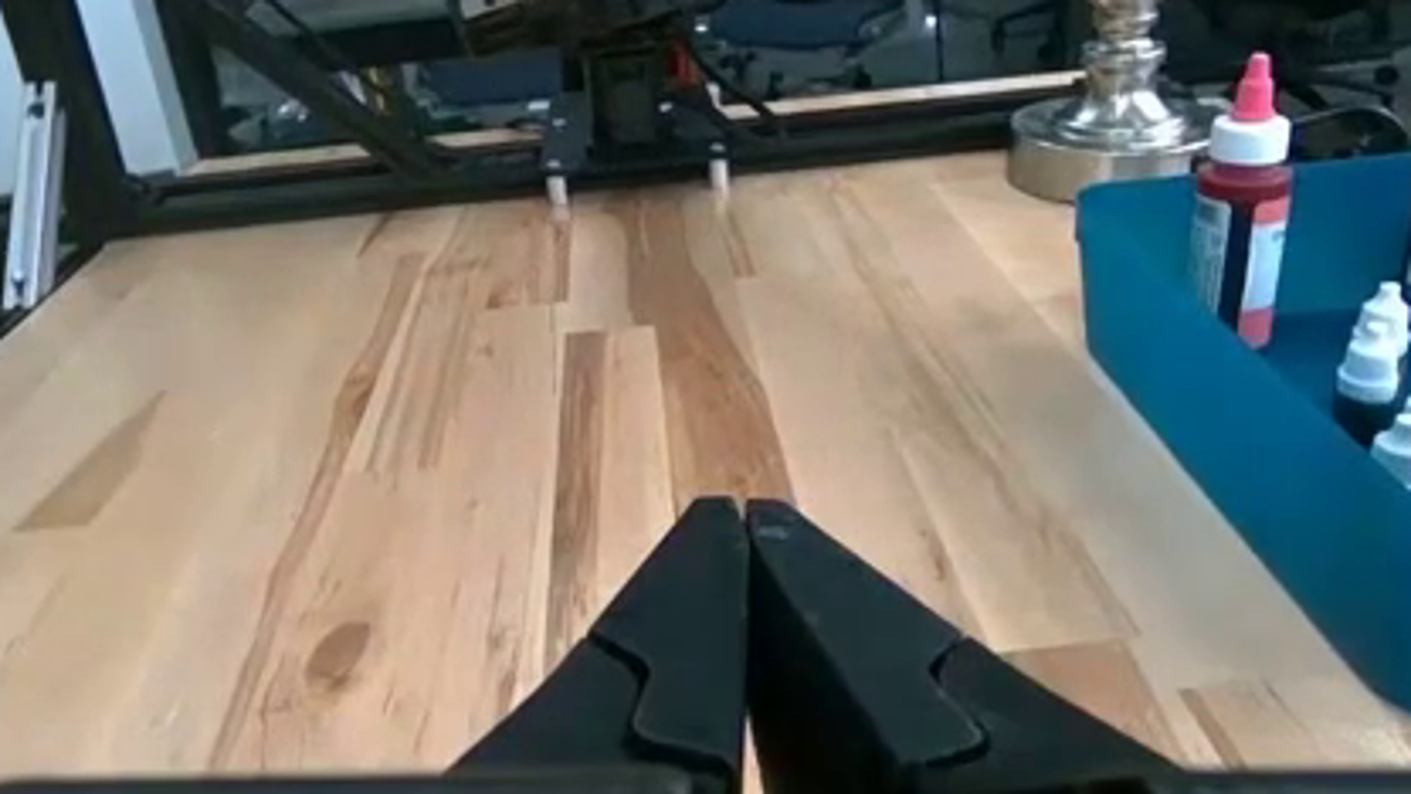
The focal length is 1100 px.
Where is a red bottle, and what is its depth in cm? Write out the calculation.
Pixel: (1243, 201)
Edge pixels: (1199, 195), (1287, 204)
Size in pixels = sqrt((1287 - 1199)^2 + (204 - 195)^2) = 88 px
Actual size: about 3.3 cm
Distance = focal length * actual size / size in pixels = 1100 * 3.3 / 88 = 41.2 cm
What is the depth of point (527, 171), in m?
0.74
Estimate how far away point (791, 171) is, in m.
0.74
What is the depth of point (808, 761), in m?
0.08
